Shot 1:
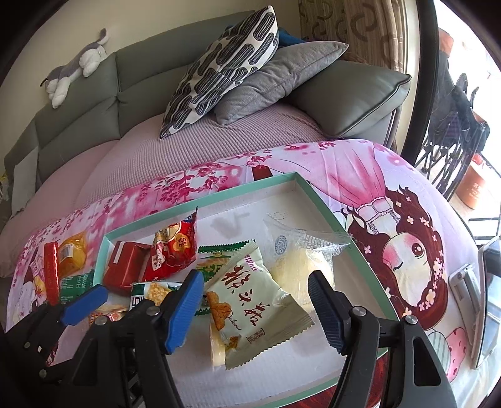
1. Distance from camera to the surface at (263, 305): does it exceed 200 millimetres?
No.
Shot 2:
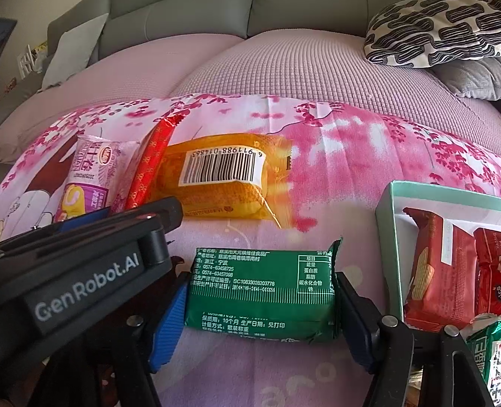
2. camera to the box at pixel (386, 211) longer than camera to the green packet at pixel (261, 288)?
Yes.
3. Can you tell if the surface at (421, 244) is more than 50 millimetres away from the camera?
Yes.
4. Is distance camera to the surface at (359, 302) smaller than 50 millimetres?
No.
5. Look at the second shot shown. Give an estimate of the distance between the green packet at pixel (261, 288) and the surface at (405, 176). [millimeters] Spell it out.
One hundred forty-eight millimetres.
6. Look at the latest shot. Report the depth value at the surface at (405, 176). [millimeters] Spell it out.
One hundred fifty-seven millimetres.
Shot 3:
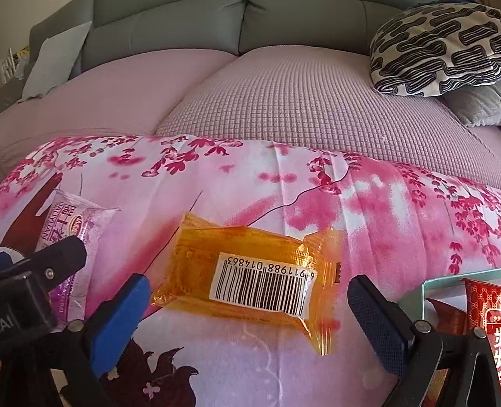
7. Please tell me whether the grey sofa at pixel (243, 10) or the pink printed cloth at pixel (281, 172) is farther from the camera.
The grey sofa.
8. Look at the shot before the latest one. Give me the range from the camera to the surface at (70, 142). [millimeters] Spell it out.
Two hundred thirty millimetres.
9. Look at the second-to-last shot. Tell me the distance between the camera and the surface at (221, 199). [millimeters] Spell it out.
One hundred thirty-one millimetres.
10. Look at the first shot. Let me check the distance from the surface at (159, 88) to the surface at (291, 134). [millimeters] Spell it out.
Six hundred ninety-seven millimetres.
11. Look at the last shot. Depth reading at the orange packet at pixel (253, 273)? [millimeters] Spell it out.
One hundred seven millimetres.
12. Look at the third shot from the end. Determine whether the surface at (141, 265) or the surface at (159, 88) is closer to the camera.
The surface at (141, 265).
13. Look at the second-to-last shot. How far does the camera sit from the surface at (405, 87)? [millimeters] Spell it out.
Two hundred fifty-seven millimetres.
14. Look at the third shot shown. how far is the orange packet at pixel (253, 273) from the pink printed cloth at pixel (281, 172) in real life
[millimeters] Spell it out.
One hundred eighteen millimetres.
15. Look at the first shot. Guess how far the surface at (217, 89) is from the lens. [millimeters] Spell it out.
Three hundred fifty-seven millimetres.
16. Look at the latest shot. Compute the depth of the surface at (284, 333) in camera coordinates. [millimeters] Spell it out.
One hundred twenty-one millimetres.
